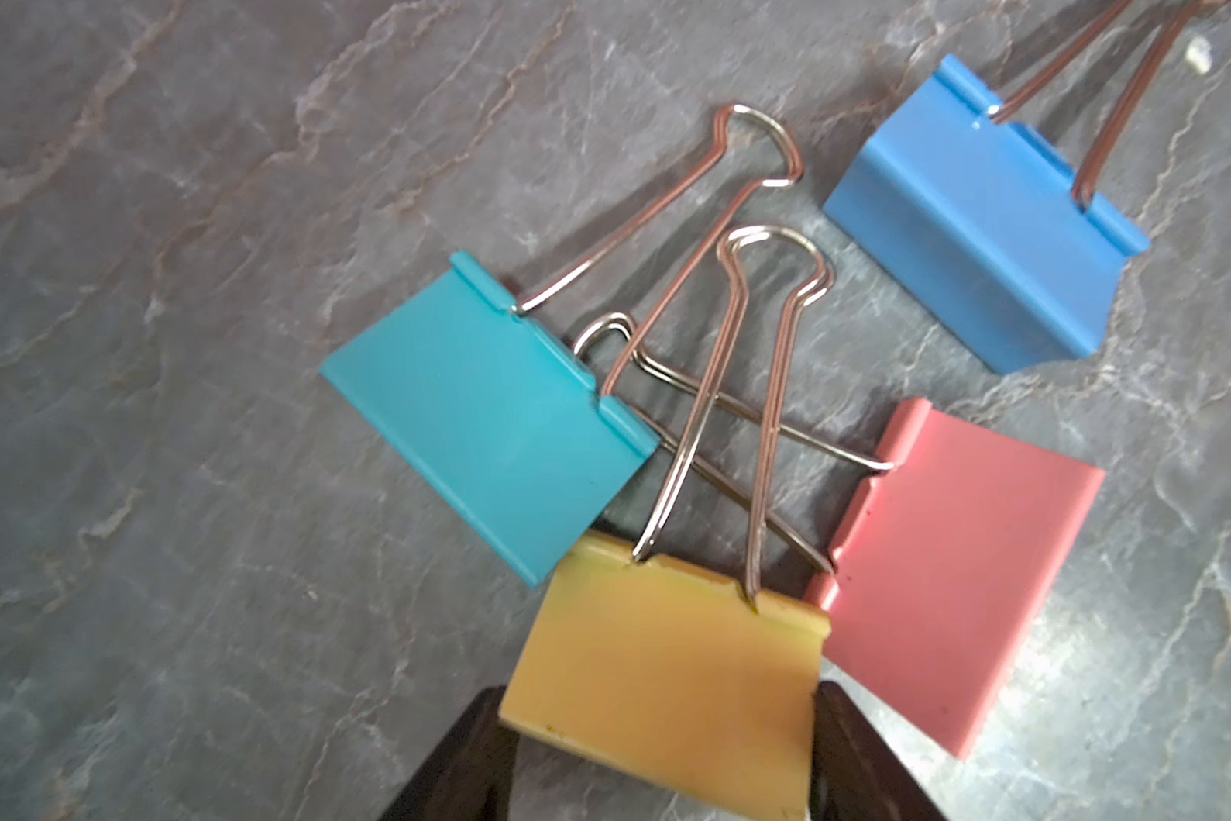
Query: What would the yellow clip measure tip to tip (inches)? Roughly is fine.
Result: About 2 inches.
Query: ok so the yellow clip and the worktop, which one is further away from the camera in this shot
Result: The worktop is the more distant one.
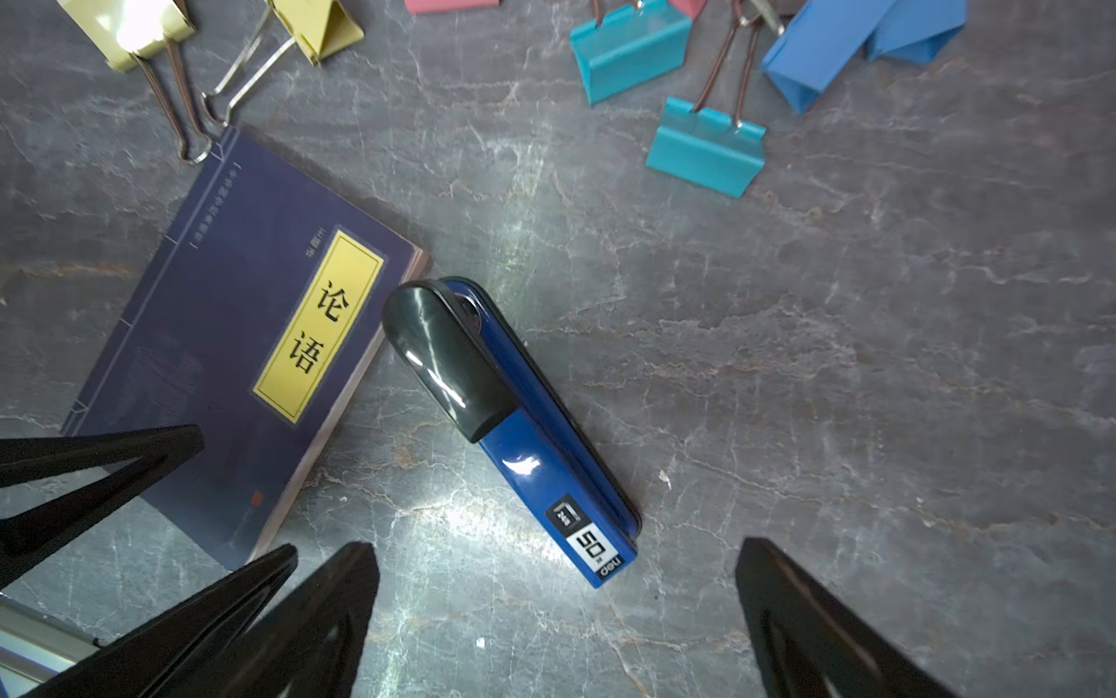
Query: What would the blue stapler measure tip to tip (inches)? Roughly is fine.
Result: About 6 inches.
